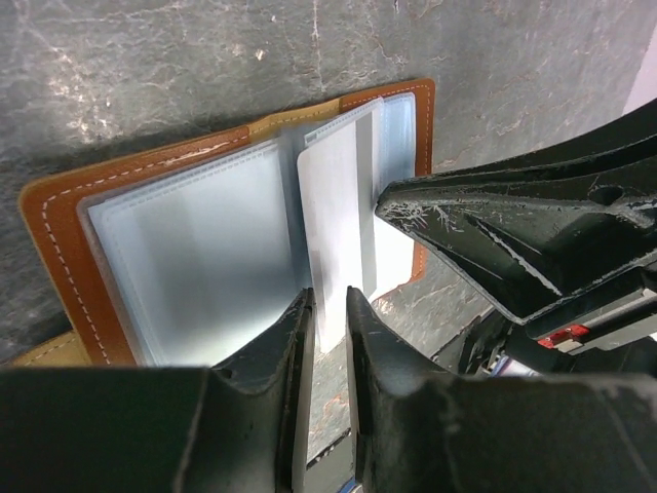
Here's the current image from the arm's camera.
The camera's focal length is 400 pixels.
Find: distance between gripper tips and the leather cover near x=51, y=199. A rough figure will do. Tell me briefly.
Answer:
The fingertips are 9 centimetres from the leather cover near x=51, y=199.
